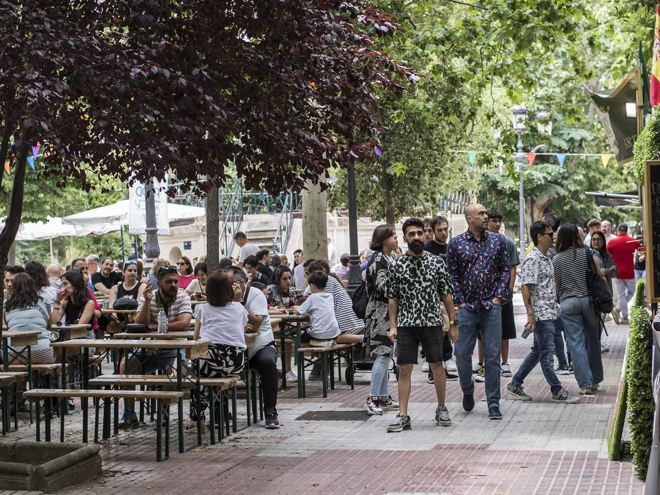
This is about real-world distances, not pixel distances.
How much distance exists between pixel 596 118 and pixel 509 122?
1044cm

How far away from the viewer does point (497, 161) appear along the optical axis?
27640 millimetres

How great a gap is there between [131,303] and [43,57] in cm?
819

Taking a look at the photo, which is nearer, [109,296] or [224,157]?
[224,157]

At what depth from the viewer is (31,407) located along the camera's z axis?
14.1 metres

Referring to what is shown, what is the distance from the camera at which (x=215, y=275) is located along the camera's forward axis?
39.6 feet

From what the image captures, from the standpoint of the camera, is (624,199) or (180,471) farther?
(624,199)

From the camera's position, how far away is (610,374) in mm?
16585

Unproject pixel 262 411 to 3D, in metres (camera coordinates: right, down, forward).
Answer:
(-0.76, 1.85, 13.69)

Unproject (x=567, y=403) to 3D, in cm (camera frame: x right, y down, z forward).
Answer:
(268, 176, 1368)

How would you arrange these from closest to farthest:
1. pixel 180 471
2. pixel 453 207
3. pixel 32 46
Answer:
pixel 32 46
pixel 180 471
pixel 453 207

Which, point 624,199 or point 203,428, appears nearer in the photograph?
point 203,428

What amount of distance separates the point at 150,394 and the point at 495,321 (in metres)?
3.88

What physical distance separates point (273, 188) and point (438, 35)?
1050 centimetres

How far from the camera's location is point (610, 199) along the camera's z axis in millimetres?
35707

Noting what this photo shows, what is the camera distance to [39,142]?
9.35 metres

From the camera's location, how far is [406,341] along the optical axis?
39.2 ft

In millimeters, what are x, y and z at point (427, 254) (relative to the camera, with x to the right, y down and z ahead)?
(980, 71, 12233)

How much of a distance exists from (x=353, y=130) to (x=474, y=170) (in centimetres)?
3071

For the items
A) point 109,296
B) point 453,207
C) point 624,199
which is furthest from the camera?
point 453,207

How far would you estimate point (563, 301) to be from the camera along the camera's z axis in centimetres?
1419

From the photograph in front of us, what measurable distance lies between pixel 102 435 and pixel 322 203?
1138cm

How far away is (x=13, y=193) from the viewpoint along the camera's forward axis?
10.1 metres
